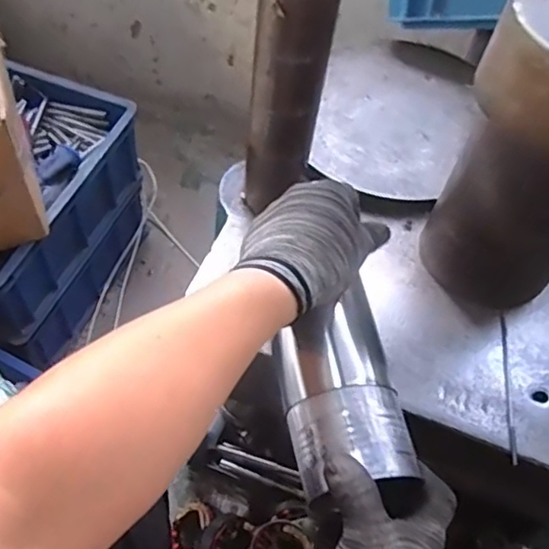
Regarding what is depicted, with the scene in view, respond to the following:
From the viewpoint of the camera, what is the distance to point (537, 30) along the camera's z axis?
0.437 meters

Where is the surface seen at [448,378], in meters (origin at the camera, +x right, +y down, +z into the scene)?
(0.157, 0.100, 0.564)

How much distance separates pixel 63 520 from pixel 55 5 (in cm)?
131.7

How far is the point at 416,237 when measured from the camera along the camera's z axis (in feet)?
2.162

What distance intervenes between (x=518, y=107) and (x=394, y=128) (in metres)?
0.276

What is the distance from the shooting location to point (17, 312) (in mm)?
830

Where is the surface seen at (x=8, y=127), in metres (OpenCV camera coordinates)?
(-0.305, -0.163, 0.669)

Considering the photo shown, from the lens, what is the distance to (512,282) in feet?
1.952

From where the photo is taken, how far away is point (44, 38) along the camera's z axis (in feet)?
4.536

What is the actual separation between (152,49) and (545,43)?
3.417 feet

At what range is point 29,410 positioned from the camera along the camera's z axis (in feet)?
0.895

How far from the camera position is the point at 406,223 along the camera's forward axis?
67.0 cm

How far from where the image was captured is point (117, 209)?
1.028m

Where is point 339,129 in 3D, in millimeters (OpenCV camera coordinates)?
(67, -157, 710)

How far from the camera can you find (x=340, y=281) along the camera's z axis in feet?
1.537

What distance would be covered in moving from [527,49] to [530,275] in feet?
0.742
